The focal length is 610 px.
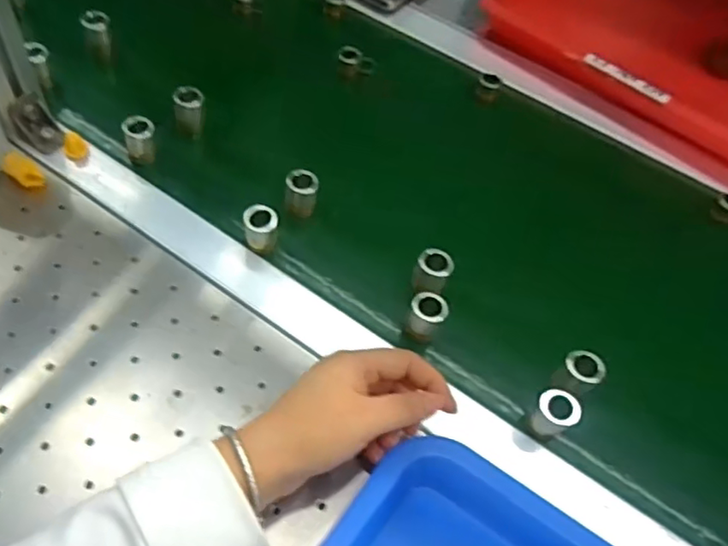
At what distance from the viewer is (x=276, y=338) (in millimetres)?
414

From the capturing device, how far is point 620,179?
54.6 centimetres

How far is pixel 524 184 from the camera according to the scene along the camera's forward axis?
548 mm

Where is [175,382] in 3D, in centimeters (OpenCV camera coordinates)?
(-12.6, 7.3, 38.7)

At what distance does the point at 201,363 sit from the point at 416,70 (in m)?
0.353

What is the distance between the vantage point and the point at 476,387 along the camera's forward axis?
423 millimetres

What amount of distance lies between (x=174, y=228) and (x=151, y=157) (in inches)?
3.05

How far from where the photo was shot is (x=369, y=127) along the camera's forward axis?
570 mm

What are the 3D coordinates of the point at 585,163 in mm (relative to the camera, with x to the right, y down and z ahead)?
(180, -87, 554)

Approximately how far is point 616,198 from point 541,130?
8.7cm

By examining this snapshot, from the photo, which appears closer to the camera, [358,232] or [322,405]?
[322,405]

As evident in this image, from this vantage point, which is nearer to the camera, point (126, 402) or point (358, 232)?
point (126, 402)

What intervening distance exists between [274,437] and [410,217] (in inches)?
10.53

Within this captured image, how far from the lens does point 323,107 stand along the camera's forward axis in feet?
1.882

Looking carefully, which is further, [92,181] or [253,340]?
[92,181]

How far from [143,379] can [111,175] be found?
18.6 centimetres

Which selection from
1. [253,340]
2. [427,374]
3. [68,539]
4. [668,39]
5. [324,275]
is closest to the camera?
[68,539]

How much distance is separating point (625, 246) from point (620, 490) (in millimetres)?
207

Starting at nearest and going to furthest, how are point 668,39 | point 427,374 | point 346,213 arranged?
point 427,374 < point 346,213 < point 668,39

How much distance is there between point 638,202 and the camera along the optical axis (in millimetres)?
537

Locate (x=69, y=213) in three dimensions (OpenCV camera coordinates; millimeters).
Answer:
(-227, -46, 451)

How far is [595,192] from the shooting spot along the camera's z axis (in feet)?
1.779

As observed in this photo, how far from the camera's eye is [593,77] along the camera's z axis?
59.0 centimetres
